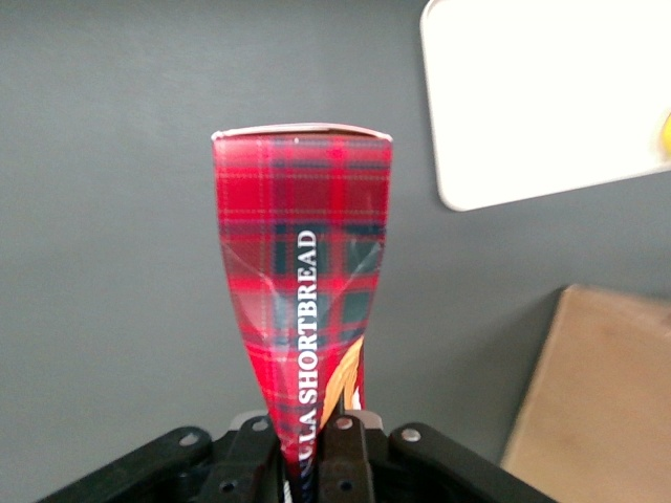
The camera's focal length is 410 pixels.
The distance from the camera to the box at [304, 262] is 3.9 inches.
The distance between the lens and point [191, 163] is 19.9 inches.
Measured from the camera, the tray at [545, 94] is 20.6 inches away.
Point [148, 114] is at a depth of 19.1 inches.
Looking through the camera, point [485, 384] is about 25.2 inches away.
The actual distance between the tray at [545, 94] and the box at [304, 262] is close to 21.6 inches.
